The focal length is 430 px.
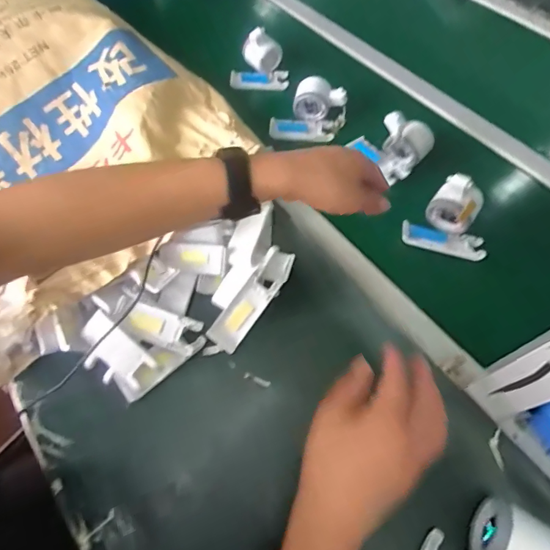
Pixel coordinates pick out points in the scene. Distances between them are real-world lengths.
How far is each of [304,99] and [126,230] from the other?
44.9 centimetres

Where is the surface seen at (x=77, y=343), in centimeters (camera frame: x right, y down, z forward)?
(-23.4, 7.8, 50.6)

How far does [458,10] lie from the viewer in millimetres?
1039

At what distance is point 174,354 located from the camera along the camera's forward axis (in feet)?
1.67

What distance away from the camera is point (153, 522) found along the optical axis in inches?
18.31

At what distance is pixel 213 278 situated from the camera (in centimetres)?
56.0

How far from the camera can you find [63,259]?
353 mm

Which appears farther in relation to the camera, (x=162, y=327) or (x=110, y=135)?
(x=110, y=135)

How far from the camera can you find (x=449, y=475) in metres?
0.48

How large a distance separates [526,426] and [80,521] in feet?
1.55

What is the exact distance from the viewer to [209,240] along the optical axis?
1.836ft

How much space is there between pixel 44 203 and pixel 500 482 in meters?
0.50

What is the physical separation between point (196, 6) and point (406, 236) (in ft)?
3.25

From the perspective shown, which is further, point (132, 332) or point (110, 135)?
point (110, 135)

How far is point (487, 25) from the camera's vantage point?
3.560 feet

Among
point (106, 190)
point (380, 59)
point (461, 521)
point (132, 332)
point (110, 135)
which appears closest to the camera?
point (106, 190)

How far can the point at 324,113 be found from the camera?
0.70 metres

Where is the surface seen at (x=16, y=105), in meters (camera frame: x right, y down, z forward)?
(-0.434, -0.284, 0.659)

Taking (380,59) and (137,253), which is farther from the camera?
(380,59)

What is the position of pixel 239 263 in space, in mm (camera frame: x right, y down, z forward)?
(-47, -18, 557)

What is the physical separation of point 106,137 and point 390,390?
515 millimetres

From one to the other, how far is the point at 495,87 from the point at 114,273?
1.32 meters

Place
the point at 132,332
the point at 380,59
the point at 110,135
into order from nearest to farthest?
the point at 132,332 < the point at 110,135 < the point at 380,59
